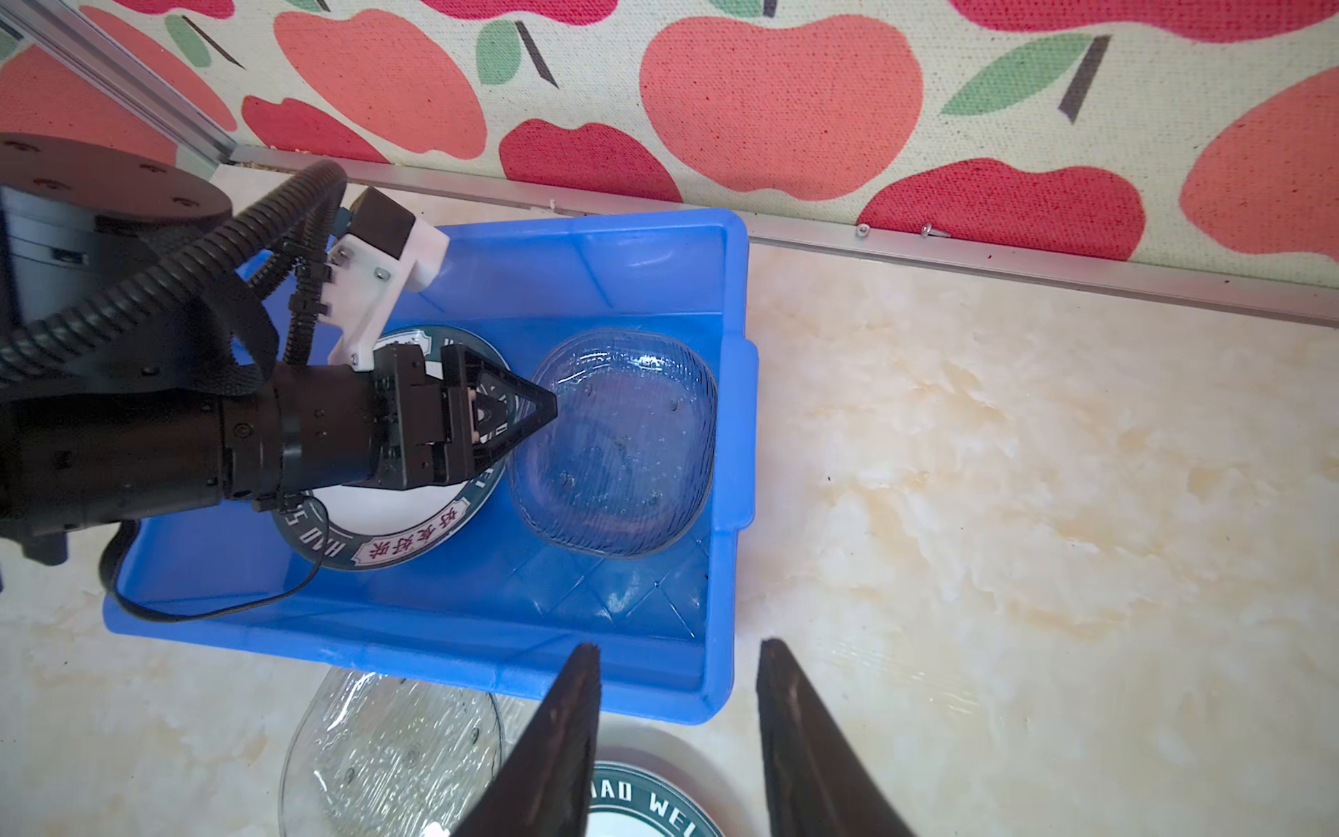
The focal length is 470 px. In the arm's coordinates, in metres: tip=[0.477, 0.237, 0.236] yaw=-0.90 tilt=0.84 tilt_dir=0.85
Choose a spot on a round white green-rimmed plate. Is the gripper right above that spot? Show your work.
Round white green-rimmed plate: at (388, 527)
Going straight down, the gripper lands at: (724, 624)
Gap right in the picture ≈ -0.241 m
Gap up in the picture ≈ 0.052 m
Picture right, in the arm's axes = (cos(yaw), sin(yaw)) = (cos(-0.90), sin(-0.90)) = (0.622, -0.783)
Picture up, in the arm's axes = (-sin(yaw), cos(yaw)) = (0.783, 0.622)
Move = gap right · picture right + gap up · picture up = -0.241 · (0.622, -0.783) + 0.052 · (0.783, 0.622) = (-0.109, 0.221) m
Goal = tip + move = (0.477, 0.237) + (-0.109, 0.221) = (0.368, 0.458) m
Distance to move = √((-0.109)² + 0.221²) = 0.246 m
Lined up (within 0.02 m)? 0.246 ≥ 0.02, so no
